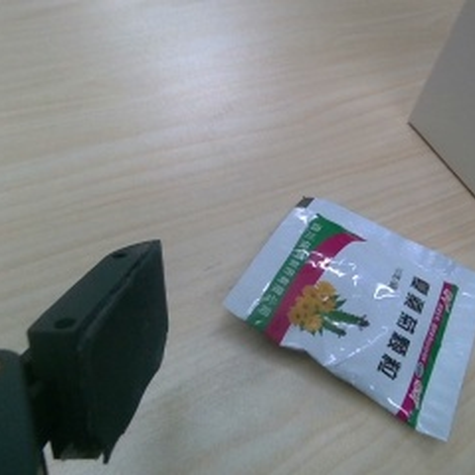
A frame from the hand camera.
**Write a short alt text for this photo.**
A shiny printed packet lies on a pale wooden surface near a dark gripper finger.

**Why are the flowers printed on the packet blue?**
The flowers printed on the packet are actually yellow-orange, not blue.

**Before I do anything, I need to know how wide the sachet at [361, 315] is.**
Looks like 8.6 centimeters.

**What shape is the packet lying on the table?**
It is a flat, roughly rectangular packet.

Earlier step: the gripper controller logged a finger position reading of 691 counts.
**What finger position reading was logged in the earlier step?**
691 counts

